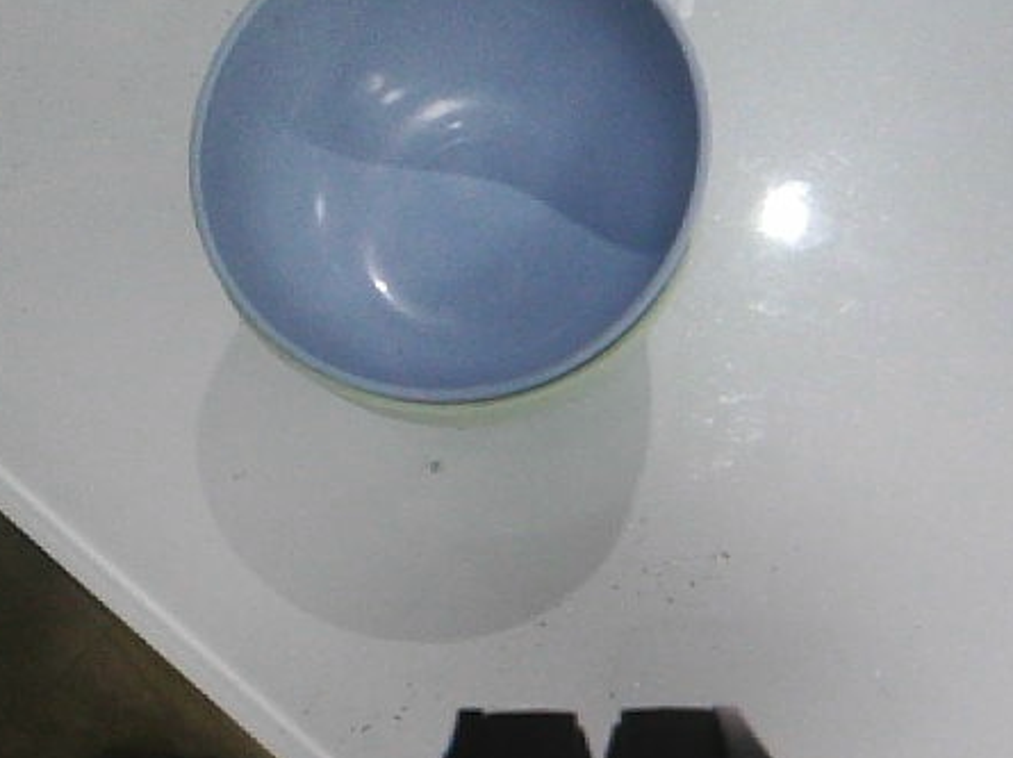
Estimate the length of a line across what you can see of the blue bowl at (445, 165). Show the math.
Actual span ≈ 13.2 cm
Edges: (192, 187), (697, 187)
Span in pixels = 697 - 192 = 505 px
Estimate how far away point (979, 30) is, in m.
0.387
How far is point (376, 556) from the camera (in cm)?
33.3
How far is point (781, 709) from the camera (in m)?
0.317
